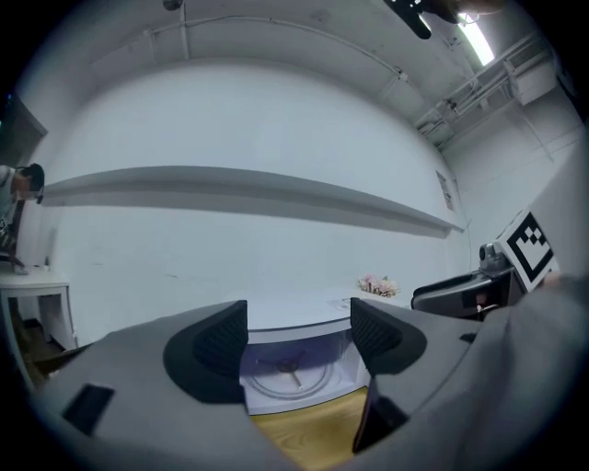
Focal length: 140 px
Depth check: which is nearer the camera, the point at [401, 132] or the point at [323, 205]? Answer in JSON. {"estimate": "point at [323, 205]"}
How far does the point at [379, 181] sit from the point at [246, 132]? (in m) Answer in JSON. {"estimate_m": 0.871}
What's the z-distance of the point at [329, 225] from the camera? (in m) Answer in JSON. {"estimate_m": 0.835}
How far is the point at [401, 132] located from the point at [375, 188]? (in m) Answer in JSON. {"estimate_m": 1.230}
